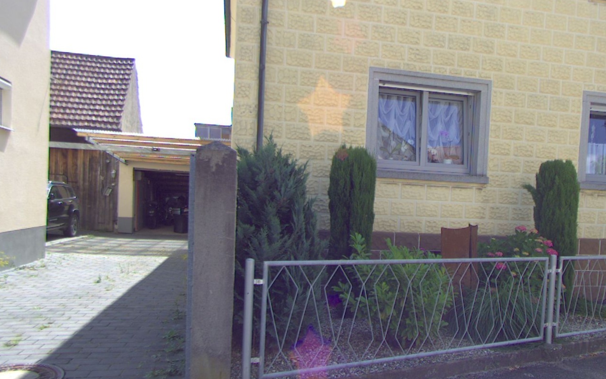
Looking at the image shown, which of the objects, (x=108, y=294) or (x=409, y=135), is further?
(x=409, y=135)

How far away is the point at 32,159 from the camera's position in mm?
10063

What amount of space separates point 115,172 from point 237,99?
1511cm

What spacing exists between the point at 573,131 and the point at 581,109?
0.36m

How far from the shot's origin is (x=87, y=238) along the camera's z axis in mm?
14585

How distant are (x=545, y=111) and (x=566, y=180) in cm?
144

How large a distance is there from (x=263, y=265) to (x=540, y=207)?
14.7ft

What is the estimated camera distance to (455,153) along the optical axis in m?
7.35

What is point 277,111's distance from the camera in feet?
21.3

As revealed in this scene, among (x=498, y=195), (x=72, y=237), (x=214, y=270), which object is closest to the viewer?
(x=214, y=270)

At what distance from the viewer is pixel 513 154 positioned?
7.08m

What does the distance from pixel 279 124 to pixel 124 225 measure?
15248mm

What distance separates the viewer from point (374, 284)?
4198mm

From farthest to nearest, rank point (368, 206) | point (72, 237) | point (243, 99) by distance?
point (72, 237), point (243, 99), point (368, 206)

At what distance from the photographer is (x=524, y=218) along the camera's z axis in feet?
23.3

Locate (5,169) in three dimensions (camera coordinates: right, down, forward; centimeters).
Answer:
(-530, -33, 889)

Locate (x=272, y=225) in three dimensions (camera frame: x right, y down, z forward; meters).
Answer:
(-0.25, 0.29, 3.85)

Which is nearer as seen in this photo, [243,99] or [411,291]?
[411,291]

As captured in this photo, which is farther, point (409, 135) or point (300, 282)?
point (409, 135)

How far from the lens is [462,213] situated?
22.7ft

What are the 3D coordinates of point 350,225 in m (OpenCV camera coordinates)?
(0.57, 0.41, 5.60)

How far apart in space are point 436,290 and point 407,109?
3.80m

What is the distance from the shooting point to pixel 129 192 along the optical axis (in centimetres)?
1996
